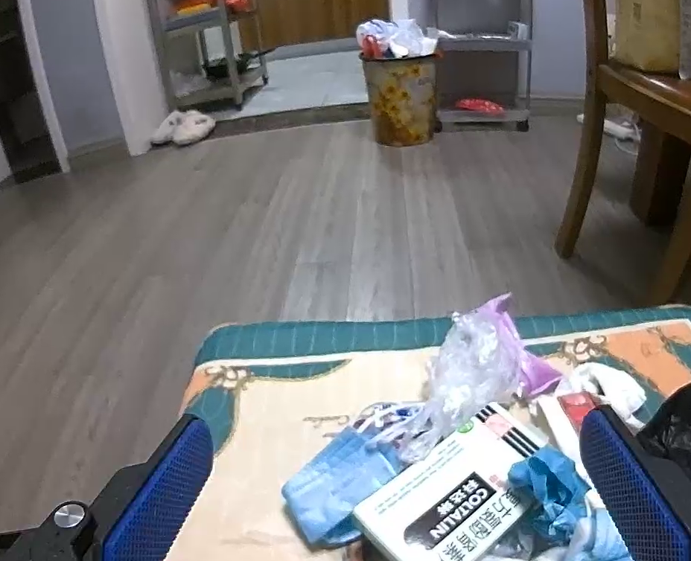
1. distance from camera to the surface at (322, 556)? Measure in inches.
~10.4 inches
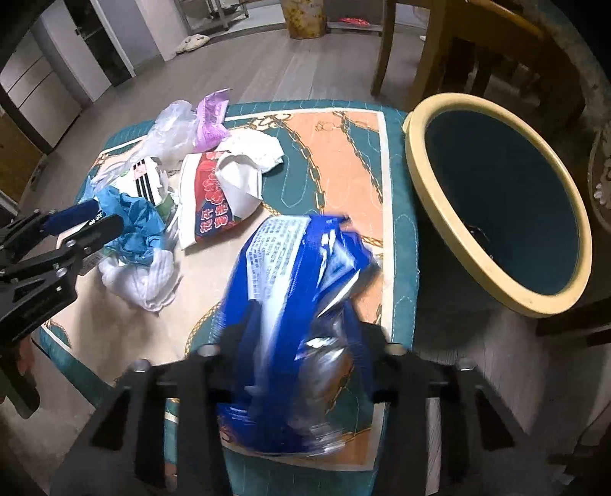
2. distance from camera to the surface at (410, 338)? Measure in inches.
~5.5 inches
